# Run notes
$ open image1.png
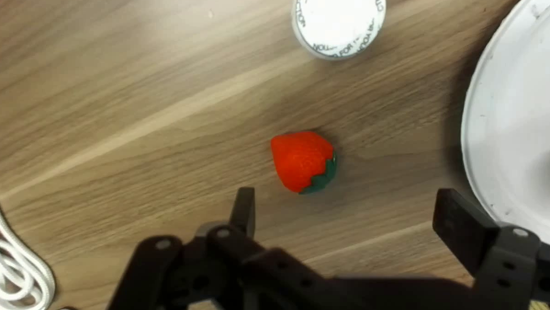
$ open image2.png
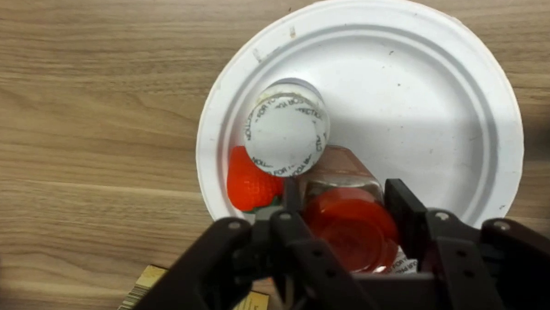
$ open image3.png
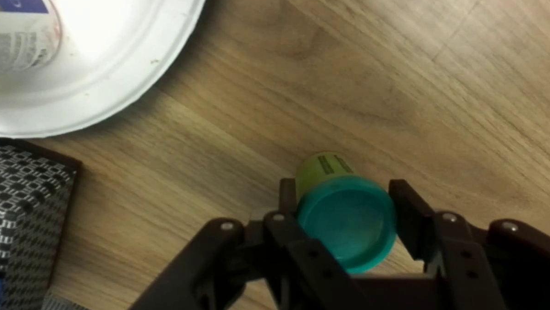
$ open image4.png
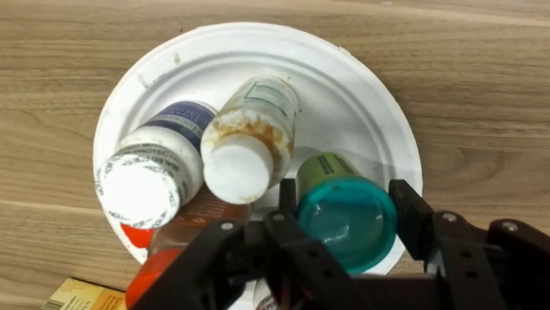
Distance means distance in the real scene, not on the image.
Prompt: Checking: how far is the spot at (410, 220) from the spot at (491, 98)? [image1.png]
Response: Best guess: 0.109 metres.

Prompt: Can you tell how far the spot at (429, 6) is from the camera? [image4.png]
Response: Roughly 0.186 metres.

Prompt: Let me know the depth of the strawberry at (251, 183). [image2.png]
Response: About 0.207 metres from the camera.

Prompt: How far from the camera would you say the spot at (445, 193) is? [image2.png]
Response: 0.246 metres, roughly.

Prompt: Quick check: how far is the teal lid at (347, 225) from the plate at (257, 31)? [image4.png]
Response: My estimate is 0.113 metres.

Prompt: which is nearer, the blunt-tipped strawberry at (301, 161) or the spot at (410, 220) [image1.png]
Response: the blunt-tipped strawberry at (301, 161)

